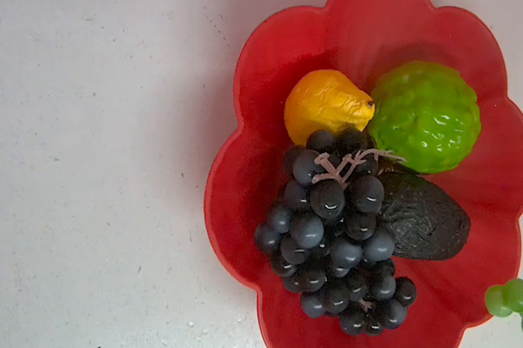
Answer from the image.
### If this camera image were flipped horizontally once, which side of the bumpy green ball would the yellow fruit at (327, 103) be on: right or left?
right

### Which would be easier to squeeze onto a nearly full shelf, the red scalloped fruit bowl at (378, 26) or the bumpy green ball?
the bumpy green ball

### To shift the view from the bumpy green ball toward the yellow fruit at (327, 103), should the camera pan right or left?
left

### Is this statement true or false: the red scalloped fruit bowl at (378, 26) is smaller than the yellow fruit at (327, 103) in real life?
false

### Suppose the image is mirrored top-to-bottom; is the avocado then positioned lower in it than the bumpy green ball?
no

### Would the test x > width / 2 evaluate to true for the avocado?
yes

